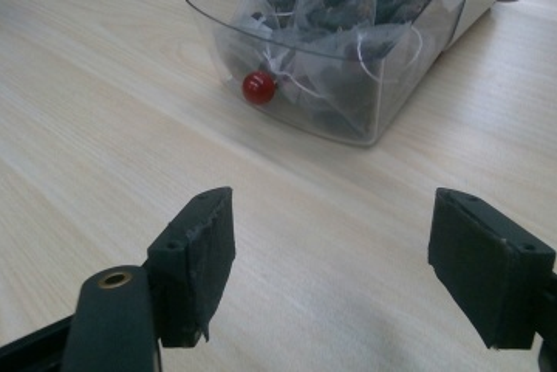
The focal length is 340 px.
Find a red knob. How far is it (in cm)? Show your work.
Position in the image: (259, 87)
Edges: (242, 88), (274, 88)
Size in pixels = 274 - 242 = 32 px
Real size ≈ 1.7 cm
Distance from the camera = focal length * real size / size in pixels = 340 * 1.7 / 32 = 18.1 cm
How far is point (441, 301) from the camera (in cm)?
13.6
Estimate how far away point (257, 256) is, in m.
0.149
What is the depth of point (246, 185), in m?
0.176
